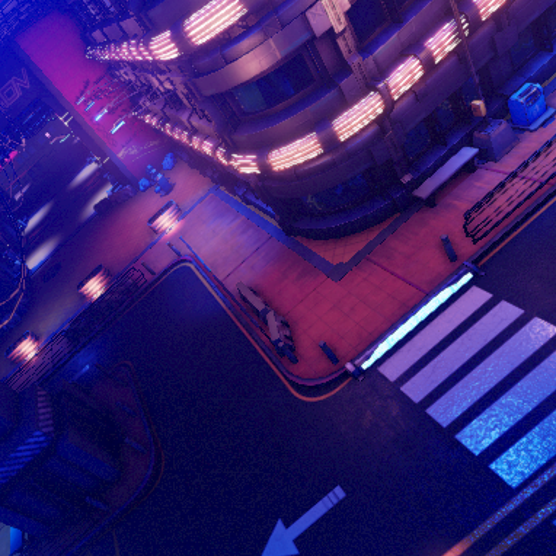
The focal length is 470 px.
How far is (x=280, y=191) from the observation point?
61.4 ft

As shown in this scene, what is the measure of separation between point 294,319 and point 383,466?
21.8 feet

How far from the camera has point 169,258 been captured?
86.4 ft

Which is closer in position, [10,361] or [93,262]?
[10,361]

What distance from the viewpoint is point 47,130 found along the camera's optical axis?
7827cm

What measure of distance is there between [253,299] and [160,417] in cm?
603

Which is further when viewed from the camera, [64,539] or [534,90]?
[534,90]

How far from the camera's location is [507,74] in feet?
61.9

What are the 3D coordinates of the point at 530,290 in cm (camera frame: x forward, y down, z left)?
(1365, 44, -684)

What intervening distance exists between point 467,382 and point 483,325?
6.06 feet

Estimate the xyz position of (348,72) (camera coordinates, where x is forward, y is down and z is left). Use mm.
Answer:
(15381, -6226, -2061)

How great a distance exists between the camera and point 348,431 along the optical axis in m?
13.3

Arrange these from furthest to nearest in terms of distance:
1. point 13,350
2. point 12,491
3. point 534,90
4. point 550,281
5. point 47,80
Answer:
point 47,80
point 13,350
point 534,90
point 12,491
point 550,281

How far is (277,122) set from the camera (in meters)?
16.2

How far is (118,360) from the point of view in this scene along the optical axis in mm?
22335

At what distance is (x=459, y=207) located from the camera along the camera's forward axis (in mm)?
17043

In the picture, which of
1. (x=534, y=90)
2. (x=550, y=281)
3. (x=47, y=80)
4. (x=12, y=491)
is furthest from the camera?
(x=47, y=80)

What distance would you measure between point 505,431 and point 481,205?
6.84m

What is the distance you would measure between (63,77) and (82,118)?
2724 millimetres

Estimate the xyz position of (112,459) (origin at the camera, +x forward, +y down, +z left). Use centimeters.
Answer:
(1656, 693, 631)

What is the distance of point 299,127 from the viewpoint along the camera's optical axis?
16104mm

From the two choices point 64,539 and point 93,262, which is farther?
point 93,262

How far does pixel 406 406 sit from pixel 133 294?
17.5 metres
